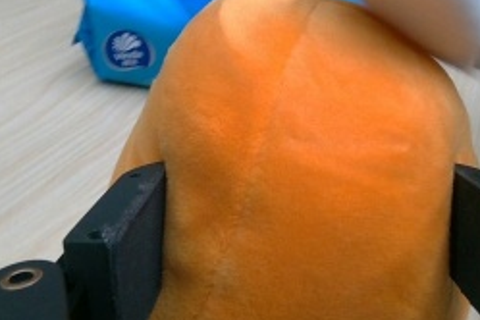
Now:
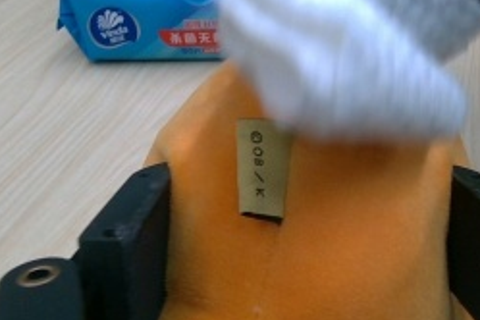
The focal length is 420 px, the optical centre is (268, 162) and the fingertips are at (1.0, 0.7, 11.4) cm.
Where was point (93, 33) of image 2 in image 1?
[107, 53]
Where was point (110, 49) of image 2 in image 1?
[121, 71]
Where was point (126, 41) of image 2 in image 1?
[138, 66]
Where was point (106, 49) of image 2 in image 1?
[117, 70]
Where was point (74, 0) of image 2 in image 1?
[95, 19]
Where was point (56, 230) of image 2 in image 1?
[45, 229]
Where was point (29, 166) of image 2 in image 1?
[14, 171]
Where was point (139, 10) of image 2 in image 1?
[156, 38]
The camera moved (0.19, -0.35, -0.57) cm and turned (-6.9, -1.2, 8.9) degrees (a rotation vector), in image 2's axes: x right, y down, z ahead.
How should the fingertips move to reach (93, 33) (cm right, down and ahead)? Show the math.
In image 1: (107, 53)
Lens distortion: small
Corrected for the turn = (107, 53) rotated by (6.9, 1.2, -8.9) degrees = (92, 25)
Parallax in y = 25 - 33 = -8 px, too small to triangulate
Depth by eye ≈ 28.4 cm
Right of the camera = (x - centre x) × depth / focal length = (93 - 268) × 28.4 / 420 = -11.8 cm
Down from the camera = (y - centre y) × depth / focal length = (33 - 162) × 28.4 / 420 = -8.7 cm
Offset = (right, down, depth) - fingertips = (-11.8, -8.7, 28.4) - (1.0, 0.7, 11.4) = (-12.8, -9.4, 17.0) cm
Would closing now pinch that exact spot? no
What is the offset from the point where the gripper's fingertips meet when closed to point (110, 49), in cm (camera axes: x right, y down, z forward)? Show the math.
In image 1: (121, 71)
Lens distortion: small
Corrected for the turn = (121, 71) rotated by (6.9, 1.2, -8.9) degrees = (110, 42)
Parallax in y = 42 - 49 = -7 px, too small to triangulate
Depth by eye ≈ 29.1 cm
Right of the camera = (x - centre x) × depth / focal length = (110 - 268) × 29.1 / 420 = -10.9 cm
Down from the camera = (y - centre y) × depth / focal length = (49 - 162) × 29.1 / 420 = -7.8 cm
Offset = (right, down, depth) - fingertips = (-10.9, -7.8, 29.1) - (1.0, 0.7, 11.4) = (-11.9, -8.5, 17.7) cm
Would closing now pinch that exact spot? no
